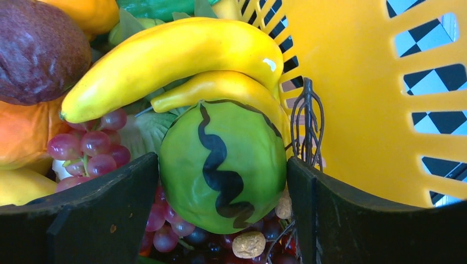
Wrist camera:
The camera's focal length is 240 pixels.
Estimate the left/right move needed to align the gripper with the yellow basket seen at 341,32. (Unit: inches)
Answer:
right: 2.5
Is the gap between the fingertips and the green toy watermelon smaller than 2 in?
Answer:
yep
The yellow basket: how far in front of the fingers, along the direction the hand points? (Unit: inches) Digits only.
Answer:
1.4
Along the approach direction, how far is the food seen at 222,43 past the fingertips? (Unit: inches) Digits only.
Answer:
2.3
